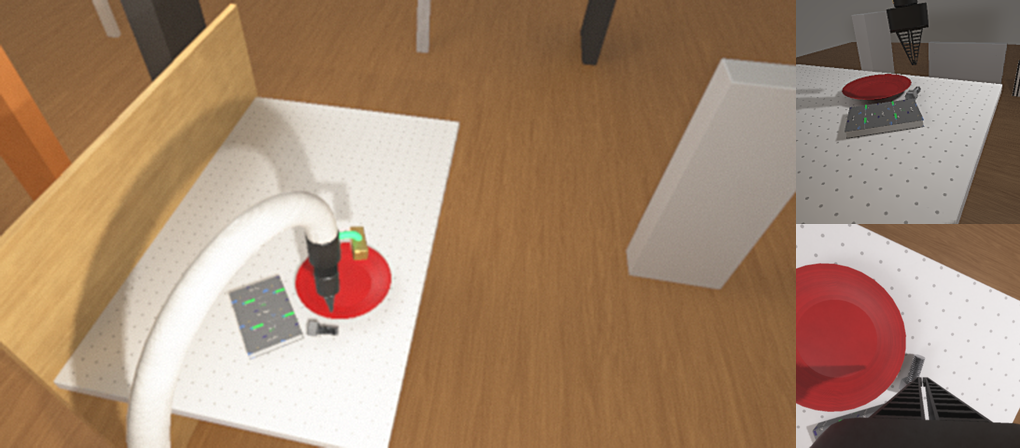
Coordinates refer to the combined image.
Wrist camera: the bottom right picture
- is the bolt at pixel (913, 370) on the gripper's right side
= No
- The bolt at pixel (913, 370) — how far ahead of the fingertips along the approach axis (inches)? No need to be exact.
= 3
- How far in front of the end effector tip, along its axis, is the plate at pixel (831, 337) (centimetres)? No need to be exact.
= 8
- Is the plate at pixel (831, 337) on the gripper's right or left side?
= left
